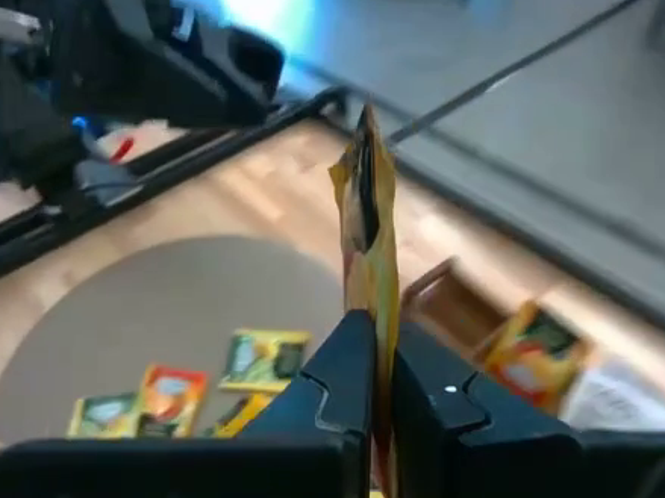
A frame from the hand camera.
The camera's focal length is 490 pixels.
### Now find how far the spot at [361, 338] is from the spot at [96, 40].
A: 0.33m
B: 0.06m
C: 0.11m
D: 0.19m
D

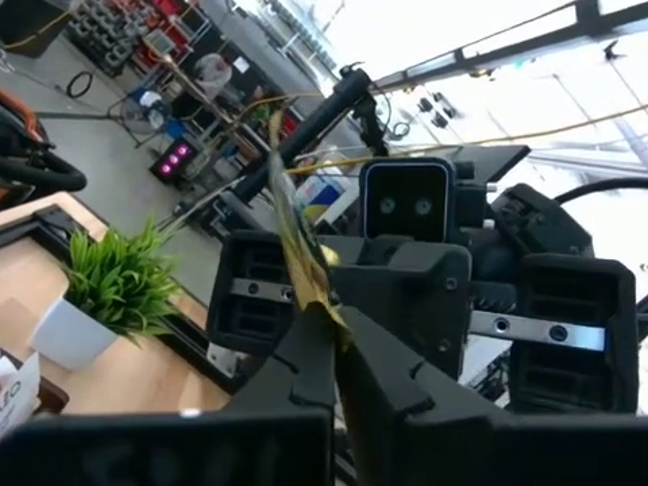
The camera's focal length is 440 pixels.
### Now find how far the spot at [58, 65] is from the spot at [112, 24].
A: 0.30m
B: 0.64m
C: 0.14m
D: 0.07m
B

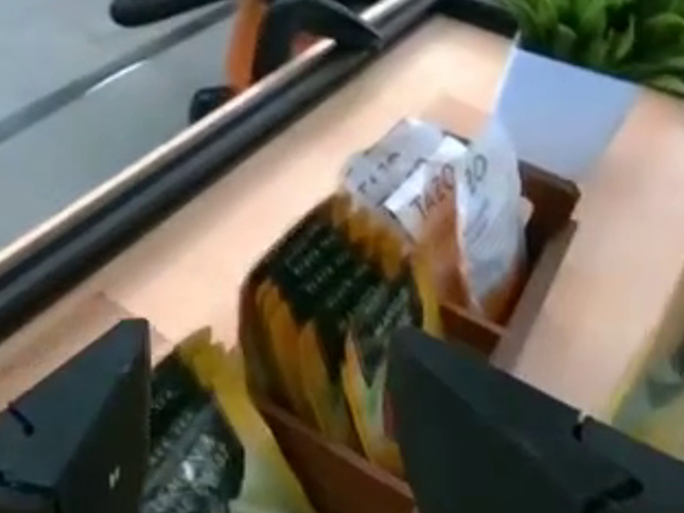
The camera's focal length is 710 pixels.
### Now find how far the spot at [597, 42] is from the spot at [167, 229].
A: 0.37m
B: 0.23m
B

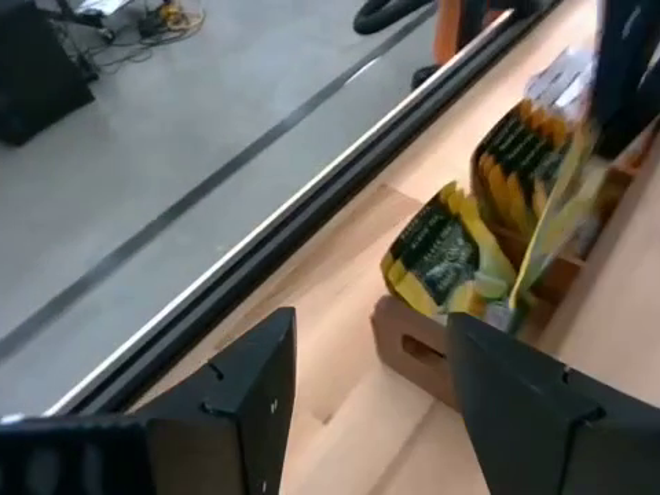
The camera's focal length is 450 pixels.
### Now find how far the spot at [91, 382] is from the spot at [437, 231].
A: 0.31m
B: 0.21m
B

